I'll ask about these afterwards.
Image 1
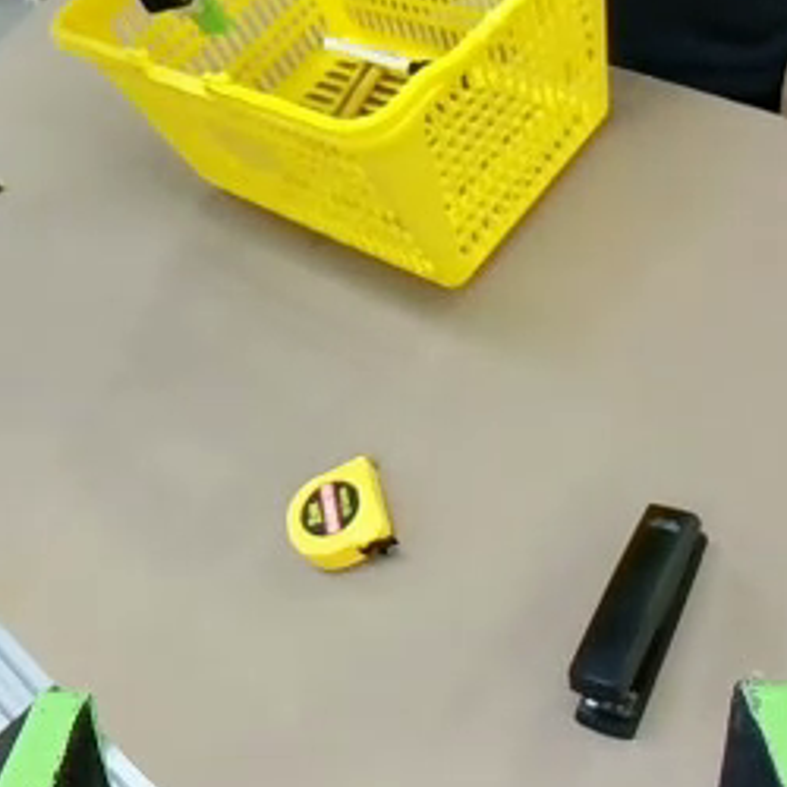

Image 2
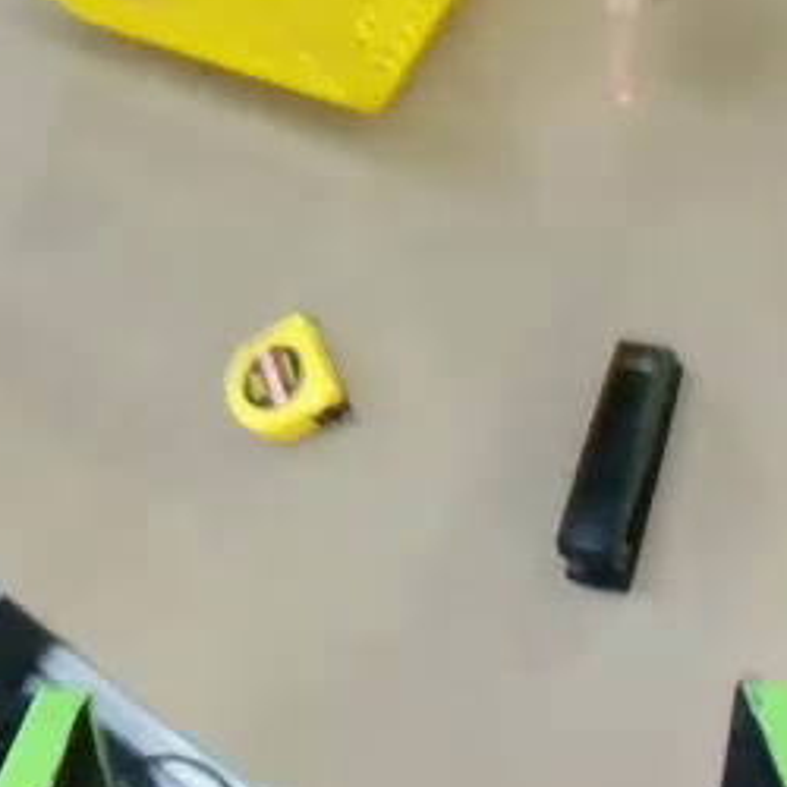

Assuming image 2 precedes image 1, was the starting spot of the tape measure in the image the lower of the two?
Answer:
no
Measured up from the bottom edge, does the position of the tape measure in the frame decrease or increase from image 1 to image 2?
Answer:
increase
